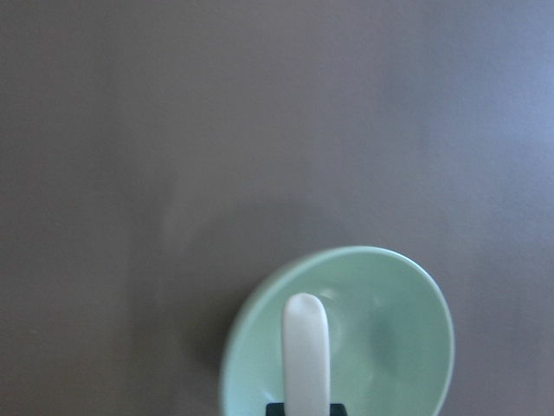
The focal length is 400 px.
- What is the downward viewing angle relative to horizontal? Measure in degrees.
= 69
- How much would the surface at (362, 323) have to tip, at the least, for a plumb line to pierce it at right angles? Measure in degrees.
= 32
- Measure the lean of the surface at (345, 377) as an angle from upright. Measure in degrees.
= 74
